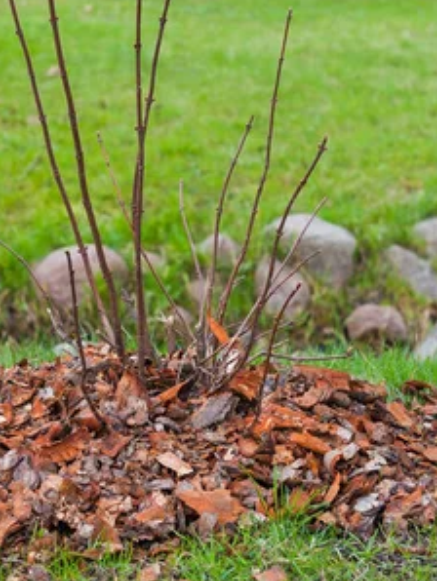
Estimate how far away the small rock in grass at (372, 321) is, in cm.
555.9
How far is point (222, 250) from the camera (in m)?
5.797
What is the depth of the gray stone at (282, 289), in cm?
565.2
